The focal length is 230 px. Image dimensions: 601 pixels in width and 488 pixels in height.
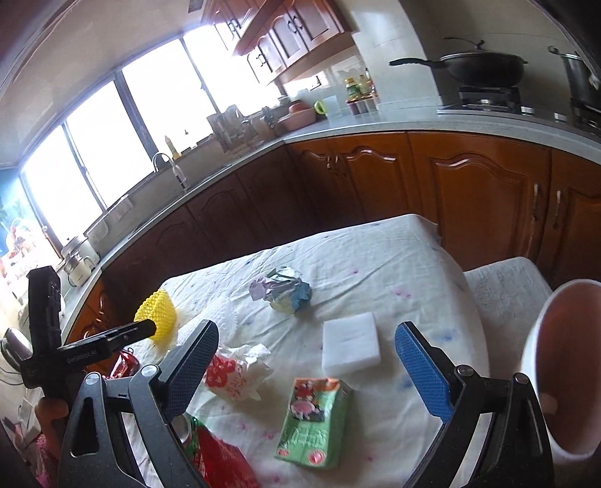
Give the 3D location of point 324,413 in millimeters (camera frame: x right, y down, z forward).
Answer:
(16, 130, 161)

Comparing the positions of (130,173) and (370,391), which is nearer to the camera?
(370,391)

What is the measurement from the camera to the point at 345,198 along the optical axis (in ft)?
3.781

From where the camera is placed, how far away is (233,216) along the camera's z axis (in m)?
1.341

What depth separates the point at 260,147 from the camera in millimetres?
1419

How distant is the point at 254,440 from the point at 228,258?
1319mm

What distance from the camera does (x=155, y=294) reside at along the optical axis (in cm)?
42.5

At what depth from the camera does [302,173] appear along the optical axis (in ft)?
4.475

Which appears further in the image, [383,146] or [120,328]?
[383,146]

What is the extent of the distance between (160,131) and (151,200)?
1.990 ft

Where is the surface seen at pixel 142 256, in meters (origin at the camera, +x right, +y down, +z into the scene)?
(-0.967, -0.007, 1.134)

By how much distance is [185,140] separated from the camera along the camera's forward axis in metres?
1.515

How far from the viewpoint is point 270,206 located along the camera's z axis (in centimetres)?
142.0

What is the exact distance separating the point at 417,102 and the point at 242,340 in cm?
104.6

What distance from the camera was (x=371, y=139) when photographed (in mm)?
743

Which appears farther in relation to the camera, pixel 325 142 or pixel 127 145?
pixel 127 145

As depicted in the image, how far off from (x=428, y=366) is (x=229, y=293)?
378mm

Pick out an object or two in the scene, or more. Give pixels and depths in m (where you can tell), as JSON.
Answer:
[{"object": "white block", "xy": [352, 344], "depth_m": 0.216}, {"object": "green carton", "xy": [314, 420], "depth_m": 0.159}, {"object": "red packet", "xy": [217, 458]}, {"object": "red-and-white wrapper", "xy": [233, 375], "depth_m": 0.208}, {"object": "pink bin", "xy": [563, 368]}, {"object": "padded stool", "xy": [504, 281]}]
